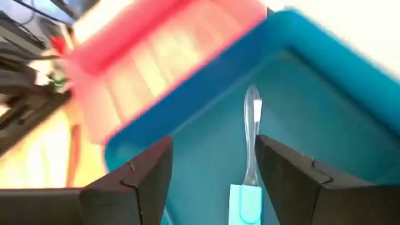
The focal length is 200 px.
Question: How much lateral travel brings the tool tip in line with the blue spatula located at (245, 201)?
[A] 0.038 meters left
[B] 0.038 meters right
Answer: B

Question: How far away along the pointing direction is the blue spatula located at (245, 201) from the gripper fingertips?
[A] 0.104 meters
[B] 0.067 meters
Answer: B

